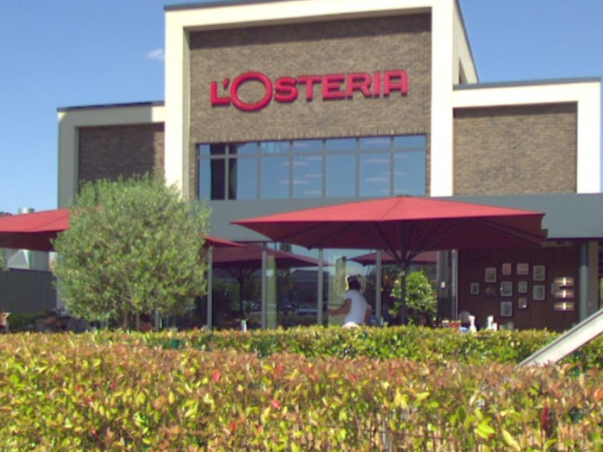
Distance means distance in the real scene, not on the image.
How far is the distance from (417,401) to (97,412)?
3.19m

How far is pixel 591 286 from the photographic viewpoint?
69.5ft

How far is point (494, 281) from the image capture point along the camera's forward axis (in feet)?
71.7

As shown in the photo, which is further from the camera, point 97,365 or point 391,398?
point 97,365

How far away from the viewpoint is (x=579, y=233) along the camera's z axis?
17.3m

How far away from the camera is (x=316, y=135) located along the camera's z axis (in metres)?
23.5

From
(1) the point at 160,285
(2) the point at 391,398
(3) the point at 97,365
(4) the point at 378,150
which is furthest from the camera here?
(4) the point at 378,150

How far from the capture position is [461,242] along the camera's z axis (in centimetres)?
1594

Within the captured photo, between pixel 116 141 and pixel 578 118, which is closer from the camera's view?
pixel 578 118

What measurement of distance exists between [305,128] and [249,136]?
1.60m

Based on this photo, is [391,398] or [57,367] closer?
[391,398]

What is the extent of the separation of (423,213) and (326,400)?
7965 millimetres

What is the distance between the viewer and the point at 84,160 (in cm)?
2529

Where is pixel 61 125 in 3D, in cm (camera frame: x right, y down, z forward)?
(-696, -280, 2529)

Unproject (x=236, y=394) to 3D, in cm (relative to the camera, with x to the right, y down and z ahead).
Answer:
(-40, 100, 520)

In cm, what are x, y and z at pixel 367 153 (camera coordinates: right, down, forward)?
(175, -186, 2322)

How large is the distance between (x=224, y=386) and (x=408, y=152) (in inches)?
721

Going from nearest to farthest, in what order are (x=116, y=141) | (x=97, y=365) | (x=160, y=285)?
(x=97, y=365)
(x=160, y=285)
(x=116, y=141)

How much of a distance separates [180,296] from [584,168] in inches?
581

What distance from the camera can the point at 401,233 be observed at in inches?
619

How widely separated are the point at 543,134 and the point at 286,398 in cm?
1826

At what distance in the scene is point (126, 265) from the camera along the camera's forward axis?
895 centimetres

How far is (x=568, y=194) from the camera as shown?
21.6m
